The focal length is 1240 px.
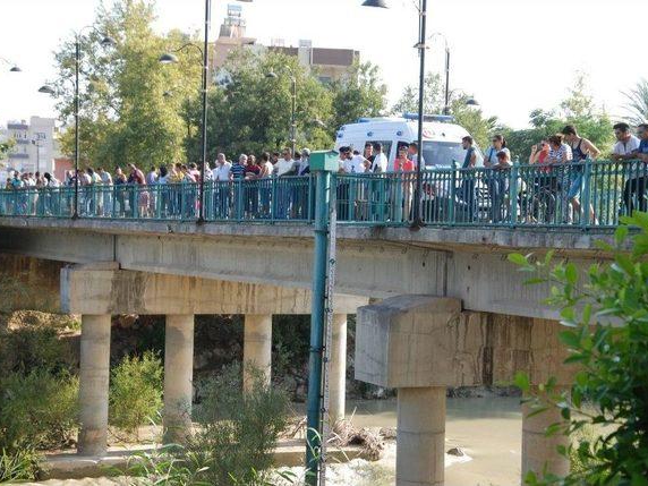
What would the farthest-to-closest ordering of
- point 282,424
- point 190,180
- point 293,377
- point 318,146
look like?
point 318,146, point 293,377, point 190,180, point 282,424

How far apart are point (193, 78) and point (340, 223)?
136 ft

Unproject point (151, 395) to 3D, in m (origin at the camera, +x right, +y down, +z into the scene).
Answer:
(-4.27, 3.78, 30.72)

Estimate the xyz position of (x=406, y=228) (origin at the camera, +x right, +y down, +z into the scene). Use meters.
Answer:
(1.05, -0.19, 15.86)

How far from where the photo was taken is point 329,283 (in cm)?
1550

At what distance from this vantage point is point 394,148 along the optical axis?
25095 millimetres

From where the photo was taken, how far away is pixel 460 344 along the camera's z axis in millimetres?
16012

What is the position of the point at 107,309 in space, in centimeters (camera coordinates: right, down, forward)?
(-509, 157, 2913)

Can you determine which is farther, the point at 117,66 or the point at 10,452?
the point at 117,66

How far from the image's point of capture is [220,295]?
29.3 metres

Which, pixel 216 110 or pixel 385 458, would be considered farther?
pixel 216 110

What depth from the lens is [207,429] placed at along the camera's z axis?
15.9 metres

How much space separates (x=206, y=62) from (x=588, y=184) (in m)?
13.7

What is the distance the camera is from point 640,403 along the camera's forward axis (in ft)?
15.0

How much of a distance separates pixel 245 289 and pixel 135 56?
26.0 meters

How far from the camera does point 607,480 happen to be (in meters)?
4.62

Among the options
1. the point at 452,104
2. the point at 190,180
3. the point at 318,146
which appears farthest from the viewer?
the point at 452,104

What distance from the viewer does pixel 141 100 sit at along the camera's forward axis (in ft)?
169

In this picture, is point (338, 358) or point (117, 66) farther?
point (117, 66)

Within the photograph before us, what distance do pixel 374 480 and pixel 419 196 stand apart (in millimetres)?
8169

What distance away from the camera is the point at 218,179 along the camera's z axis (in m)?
23.5

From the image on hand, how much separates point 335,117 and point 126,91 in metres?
10.0

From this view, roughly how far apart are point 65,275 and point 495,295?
1593cm
